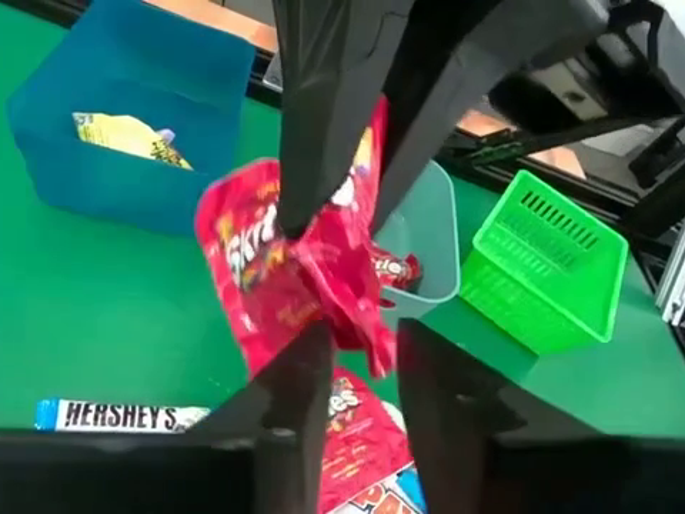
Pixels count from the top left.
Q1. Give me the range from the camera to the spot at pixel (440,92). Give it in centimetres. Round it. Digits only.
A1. 11

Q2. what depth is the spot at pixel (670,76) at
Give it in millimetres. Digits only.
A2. 134

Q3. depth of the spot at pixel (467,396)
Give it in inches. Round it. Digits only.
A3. 3

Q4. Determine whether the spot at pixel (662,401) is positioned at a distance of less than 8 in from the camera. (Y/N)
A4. N.

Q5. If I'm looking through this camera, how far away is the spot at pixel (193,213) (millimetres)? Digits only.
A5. 292

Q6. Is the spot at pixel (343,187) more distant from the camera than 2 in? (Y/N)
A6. Y.

